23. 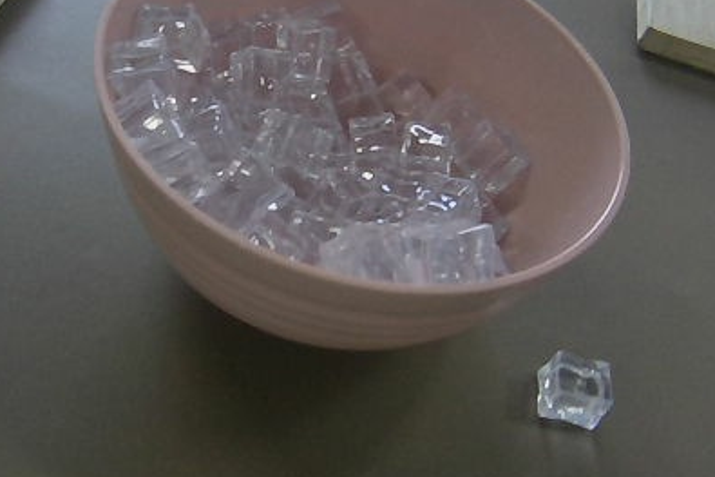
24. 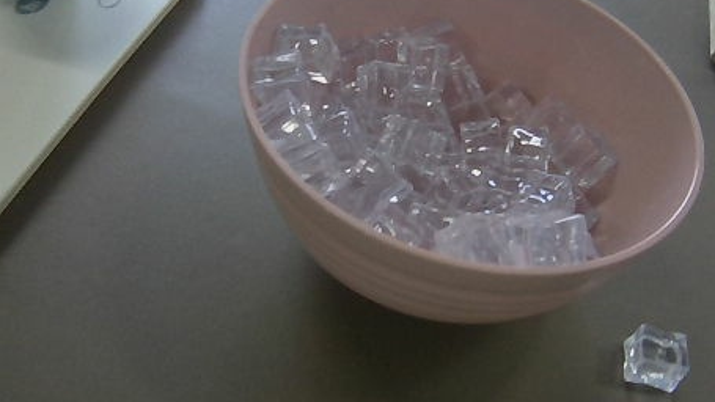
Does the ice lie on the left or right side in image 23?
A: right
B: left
A
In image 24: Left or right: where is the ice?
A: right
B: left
A
